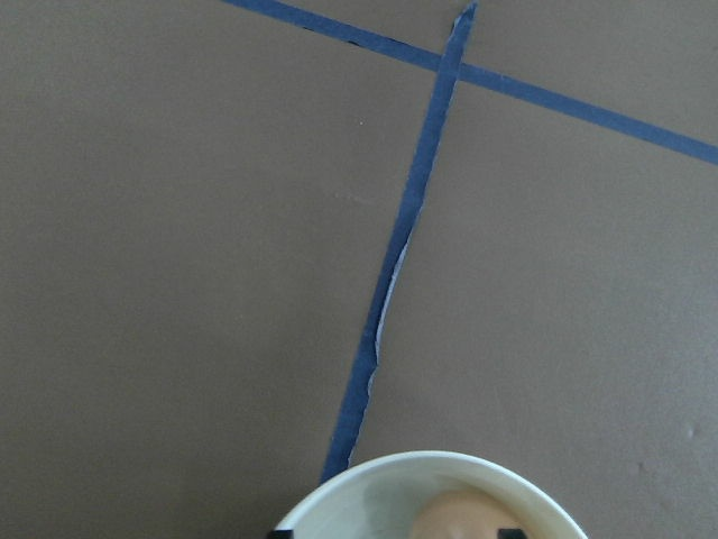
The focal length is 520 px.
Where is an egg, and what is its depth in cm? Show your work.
Pixel: (460, 518)
Opposite edges: (420, 513), (512, 513)
Size in the image = 512 - 420 = 92 px
True size ≈ 3.5 cm
Distance from the camera = focal length · true size / size in the image = 520 · 3.5 / 92 = 19.8 cm
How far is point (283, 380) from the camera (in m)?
0.212
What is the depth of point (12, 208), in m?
0.216
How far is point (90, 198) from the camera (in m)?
0.223
